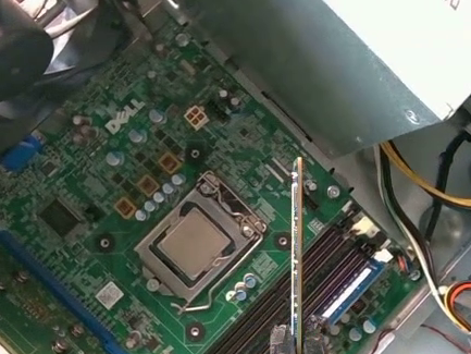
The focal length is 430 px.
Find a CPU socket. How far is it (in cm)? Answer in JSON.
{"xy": [196, 246], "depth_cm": 25.5}
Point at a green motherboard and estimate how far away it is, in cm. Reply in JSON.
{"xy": [161, 167], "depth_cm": 26.1}
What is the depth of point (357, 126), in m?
0.193
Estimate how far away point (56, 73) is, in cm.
19.9
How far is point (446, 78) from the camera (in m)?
0.129
